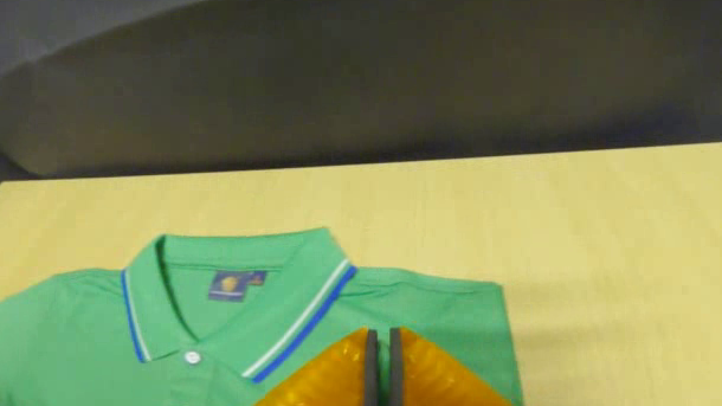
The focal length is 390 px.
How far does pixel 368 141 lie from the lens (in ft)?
1.135

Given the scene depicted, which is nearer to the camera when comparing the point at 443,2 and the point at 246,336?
the point at 246,336

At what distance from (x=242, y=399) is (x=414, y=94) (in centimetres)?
28.4

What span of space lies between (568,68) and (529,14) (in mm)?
67

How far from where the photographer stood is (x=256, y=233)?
29.8 centimetres

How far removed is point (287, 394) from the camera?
99mm

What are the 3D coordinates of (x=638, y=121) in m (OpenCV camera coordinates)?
(0.281, -0.088, 0.303)

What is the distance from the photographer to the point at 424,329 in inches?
8.28

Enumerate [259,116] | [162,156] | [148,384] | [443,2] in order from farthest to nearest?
[162,156] → [259,116] → [443,2] → [148,384]

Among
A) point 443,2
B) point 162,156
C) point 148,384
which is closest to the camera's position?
point 148,384

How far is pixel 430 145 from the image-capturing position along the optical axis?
1.137 feet

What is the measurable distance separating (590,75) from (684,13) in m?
0.131

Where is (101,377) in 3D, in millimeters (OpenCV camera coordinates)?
(-177, 139, 186)

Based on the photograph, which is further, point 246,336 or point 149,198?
point 149,198

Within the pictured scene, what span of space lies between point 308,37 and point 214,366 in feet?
0.891

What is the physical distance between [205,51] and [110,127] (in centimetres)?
16.8

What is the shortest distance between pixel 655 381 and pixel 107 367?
0.343 metres

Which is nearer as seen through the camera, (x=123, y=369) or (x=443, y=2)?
(x=123, y=369)

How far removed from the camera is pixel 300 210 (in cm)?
31.4

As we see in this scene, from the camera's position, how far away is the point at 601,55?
25.7 centimetres

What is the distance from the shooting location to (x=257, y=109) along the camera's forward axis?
1.064 feet

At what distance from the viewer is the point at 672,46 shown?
234 mm

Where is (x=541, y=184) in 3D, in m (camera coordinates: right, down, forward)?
(0.150, -0.016, 0.292)
